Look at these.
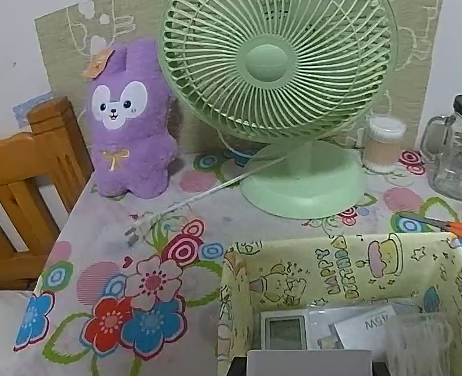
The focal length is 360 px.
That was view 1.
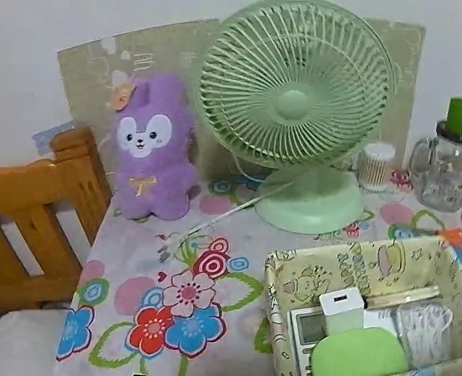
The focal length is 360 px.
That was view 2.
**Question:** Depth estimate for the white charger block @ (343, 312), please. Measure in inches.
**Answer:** 12

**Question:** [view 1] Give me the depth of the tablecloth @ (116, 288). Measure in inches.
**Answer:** 15

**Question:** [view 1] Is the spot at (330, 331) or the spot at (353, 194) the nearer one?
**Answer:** spot at (330, 331)

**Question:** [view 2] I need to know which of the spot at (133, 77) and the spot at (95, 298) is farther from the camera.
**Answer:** spot at (133, 77)

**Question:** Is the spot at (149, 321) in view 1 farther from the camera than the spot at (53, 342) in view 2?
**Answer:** Nope.

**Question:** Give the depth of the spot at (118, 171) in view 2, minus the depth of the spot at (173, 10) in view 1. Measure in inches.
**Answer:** 10

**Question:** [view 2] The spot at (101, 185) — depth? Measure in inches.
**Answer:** 25

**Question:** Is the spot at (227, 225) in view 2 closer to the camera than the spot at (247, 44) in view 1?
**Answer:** Nope.

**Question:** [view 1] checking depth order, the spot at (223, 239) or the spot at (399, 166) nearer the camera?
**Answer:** spot at (223, 239)

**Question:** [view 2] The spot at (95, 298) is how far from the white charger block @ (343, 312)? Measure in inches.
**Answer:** 13

